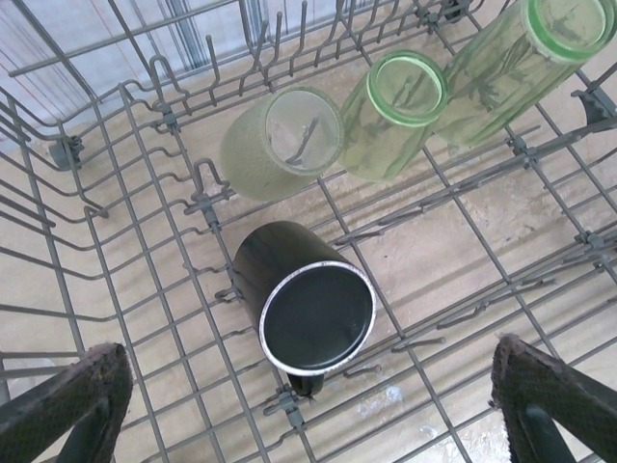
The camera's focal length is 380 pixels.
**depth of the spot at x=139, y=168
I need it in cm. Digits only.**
40.0

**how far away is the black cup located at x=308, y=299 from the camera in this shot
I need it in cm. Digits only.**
23.4

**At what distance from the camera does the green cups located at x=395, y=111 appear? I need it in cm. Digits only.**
27.2

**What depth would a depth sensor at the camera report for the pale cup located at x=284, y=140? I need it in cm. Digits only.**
23.6

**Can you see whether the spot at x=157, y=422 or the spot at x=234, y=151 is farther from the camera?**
spot at x=157, y=422

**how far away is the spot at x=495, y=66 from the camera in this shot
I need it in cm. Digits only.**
27.4

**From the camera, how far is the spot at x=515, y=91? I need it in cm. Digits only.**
27.7

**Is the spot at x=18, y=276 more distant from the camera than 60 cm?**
no

